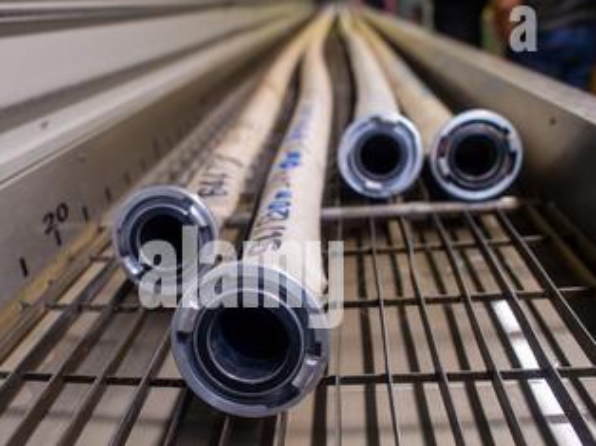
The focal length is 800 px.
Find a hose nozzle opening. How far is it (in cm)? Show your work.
Position in the image: (249, 340)
Endpoints: (186, 293), (314, 386)
Size in pixels = sqrt((314 - 186)^2 + (386 - 293)^2) = 158 px
Actual size ≈ 9.8 cm
Depth = focal length * actual size / size in pixels = 800 * 9.8 / 158 = 49.6 cm
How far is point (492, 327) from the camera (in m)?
0.62
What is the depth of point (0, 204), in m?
0.70
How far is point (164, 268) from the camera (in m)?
0.67
